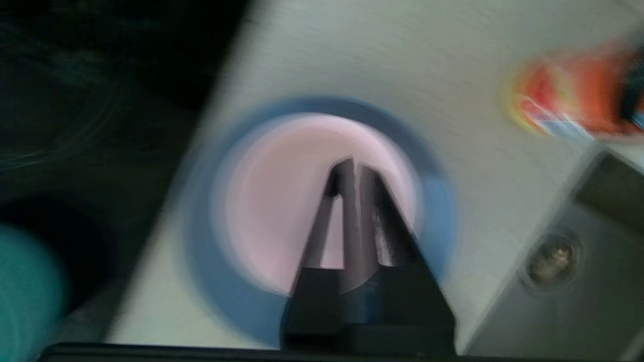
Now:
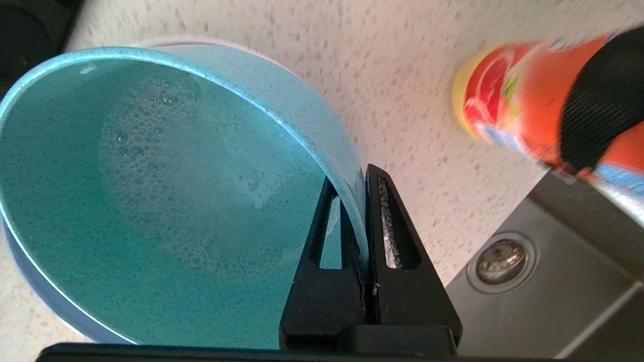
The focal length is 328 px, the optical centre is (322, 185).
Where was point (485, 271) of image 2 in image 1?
[535, 272]
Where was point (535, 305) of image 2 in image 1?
[592, 305]
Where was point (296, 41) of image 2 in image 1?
[375, 72]
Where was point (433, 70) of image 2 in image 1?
[479, 82]
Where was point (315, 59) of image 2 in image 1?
[388, 83]
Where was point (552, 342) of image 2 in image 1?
[619, 345]
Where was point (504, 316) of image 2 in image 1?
[562, 319]
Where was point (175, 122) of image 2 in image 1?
[290, 140]
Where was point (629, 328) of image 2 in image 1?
out of view
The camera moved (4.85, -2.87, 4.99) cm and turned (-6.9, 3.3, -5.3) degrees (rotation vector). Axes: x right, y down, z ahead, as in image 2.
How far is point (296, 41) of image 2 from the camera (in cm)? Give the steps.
Same point in image 1: (375, 72)
Lens distortion: small
Without the rotation = (375, 72) rotated by (6.9, -3.3, 5.3) degrees = (370, 32)
Disparity in x = 370 - 296 = 74 px
Pixels from centre = 370 - 322 = 48 px
Depth = (focal length * move right - pixels from centre * move ahead) / disparity = (328 * 4.85 - 48 * 4.99) / 74 = (1590.8 - 239.52) / 74 = 1351.28 / 74 = 18.3 cm
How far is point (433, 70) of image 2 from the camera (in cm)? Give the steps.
Same point in image 1: (479, 82)
Lens distortion: small
Without the rotation = (479, 82) rotated by (6.9, -3.3, 5.3) degrees = (473, 55)
Disparity in x = 473 - 433 = 40 px
Pixels from centre = 473 - 322 = 151 px
Depth = (focal length * move right - pixels from centre * move ahead) / disparity = (328 * 4.85 - 151 * 4.99) / 40 = (1590.8 - 753.49) / 40 = 837.31 / 40 = 20.9 cm
